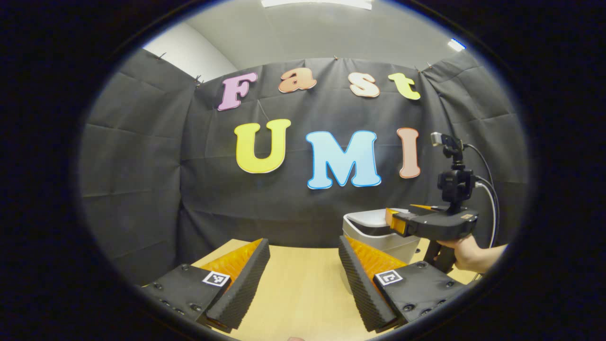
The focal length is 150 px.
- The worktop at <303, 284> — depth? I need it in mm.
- It's 443 mm away.
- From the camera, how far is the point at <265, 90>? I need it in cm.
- Looks like 90.1 cm.
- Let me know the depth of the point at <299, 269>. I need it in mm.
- Depth: 561 mm.
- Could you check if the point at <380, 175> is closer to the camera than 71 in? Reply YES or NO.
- YES.
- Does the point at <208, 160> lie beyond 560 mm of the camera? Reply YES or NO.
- YES.
